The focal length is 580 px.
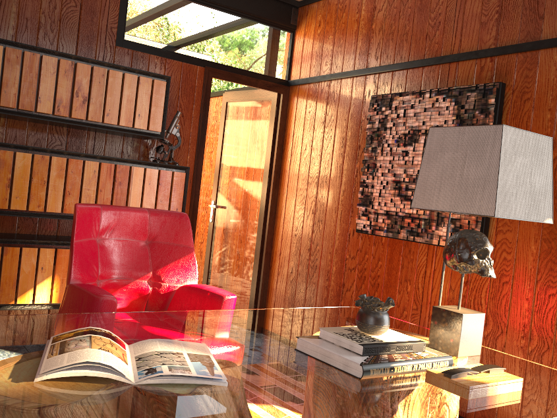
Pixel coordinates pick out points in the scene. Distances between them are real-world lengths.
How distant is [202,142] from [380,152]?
1.27 m

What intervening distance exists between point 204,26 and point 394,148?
1613 millimetres

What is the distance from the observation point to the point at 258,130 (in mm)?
4651

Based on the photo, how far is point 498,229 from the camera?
2.99m

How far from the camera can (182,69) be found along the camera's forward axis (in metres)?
3.96

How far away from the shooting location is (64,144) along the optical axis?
3539mm

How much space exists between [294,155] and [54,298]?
6.56 feet

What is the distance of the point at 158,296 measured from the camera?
107 inches

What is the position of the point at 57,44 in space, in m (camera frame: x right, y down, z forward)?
(-1.33, -0.99, 3.47)

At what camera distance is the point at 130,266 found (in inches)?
107

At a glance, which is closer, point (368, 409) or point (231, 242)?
point (368, 409)

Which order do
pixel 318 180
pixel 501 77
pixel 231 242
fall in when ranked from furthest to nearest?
pixel 231 242, pixel 318 180, pixel 501 77

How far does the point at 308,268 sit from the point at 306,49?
1624 mm

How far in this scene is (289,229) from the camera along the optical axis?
14.3 ft

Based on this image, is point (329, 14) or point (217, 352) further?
point (329, 14)

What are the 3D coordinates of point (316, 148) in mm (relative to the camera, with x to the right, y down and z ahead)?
(272, -431, 4184)

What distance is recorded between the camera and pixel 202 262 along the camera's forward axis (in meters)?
5.38

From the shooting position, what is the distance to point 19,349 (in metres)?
1.43

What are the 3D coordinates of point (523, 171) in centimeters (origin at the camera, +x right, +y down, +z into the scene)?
(74, -12, 181)

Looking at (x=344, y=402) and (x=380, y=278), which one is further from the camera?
(x=380, y=278)

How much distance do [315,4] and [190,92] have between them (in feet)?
3.85

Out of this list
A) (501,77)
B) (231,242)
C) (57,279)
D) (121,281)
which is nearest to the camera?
(121,281)

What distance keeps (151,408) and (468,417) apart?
27.8 inches
